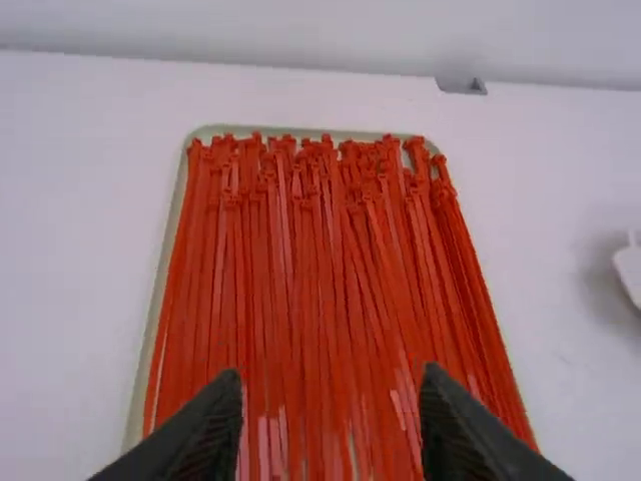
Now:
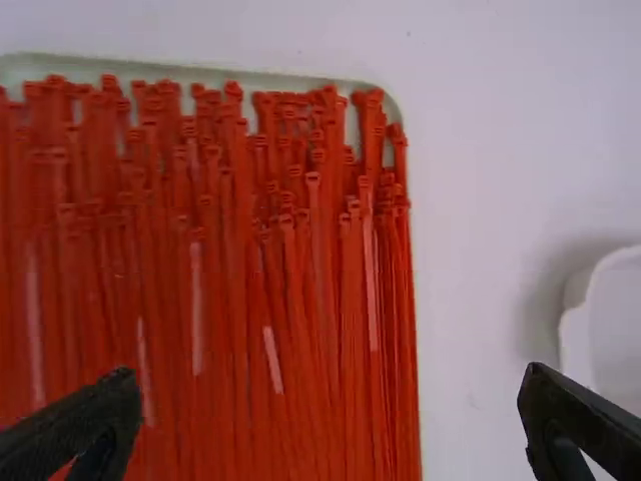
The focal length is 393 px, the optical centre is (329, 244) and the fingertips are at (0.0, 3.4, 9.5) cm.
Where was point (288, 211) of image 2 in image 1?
[368, 194]
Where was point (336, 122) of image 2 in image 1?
[393, 149]
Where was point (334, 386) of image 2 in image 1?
[417, 308]
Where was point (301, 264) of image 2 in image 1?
[380, 224]
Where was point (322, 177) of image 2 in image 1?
[388, 177]
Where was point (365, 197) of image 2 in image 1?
[421, 189]
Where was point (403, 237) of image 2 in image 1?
[456, 212]
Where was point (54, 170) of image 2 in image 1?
[222, 173]
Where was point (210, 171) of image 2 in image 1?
[314, 176]
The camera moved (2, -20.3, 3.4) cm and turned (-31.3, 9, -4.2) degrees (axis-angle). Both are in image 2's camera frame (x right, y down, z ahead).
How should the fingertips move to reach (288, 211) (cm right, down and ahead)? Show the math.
Match in image 1: (368, 194)
Lens distortion: small
Without the rotation = (368, 194) rotated by (31.3, -9, 4.2) degrees = (320, -67)
Disparity in y = -67 − 211 = -278 px
Pixels from centre = -67 − 244 = -311 px
Depth = (focal length × move down − pixels from centre × move ahead) / disparity = (393 × (-20.3) − (-311) × 3.4) / (-278) = (-7977.9 − (-1057.4)) / (-278) = -6920.5 / (-278) = 24.9 cm
Right of the camera = (x − centre x) × depth / focal length = (288 − 329) × 24.9 / 393 = -2.6 cm
Down from the camera = (y − centre y) × depth / focal length = (211 − 244) × 24.9 / 393 = -2.1 cm
Offset = (right, down, depth) − fingertips = (-2.6, -2.1, 24.9) − (0.0, 3.4, 9.5) = (-2.6, -5.5, 15.4) cm
Between the fingers? no
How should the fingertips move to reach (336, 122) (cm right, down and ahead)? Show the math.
Match in image 1: (393, 149)
Lens distortion: small
Without the rotation = (393, 149) rotated by (31.3, -9, 4.2) degrees = (360, -137)
Disparity in y = -137 − 122 = -259 px
Pixels from centre = -137 − 244 = -381 px
Depth = (focal length × move down − pixels from centre × move ahead) / disparity = (393 × (-20.3) − (-381) × 3.4) / (-259) = (-7977.9 − (-1295.4)) / (-259) = -6682.5 / (-259) = 25.8 cm
Right of the camera = (x − centre x) × depth / focal length = (336 − 329) × 25.8 / 393 = 0.5 cm
Down from the camera = (y − centre y) × depth / focal length = (122 − 244) × 25.8 / 393 = -8.0 cm
Offset = (right, down, depth) − fingertips = (0.5, -8.0, 25.8) − (0.0, 3.4, 9.5) = (0.5, -11.4, 16.3) cm
Between the fingers? no
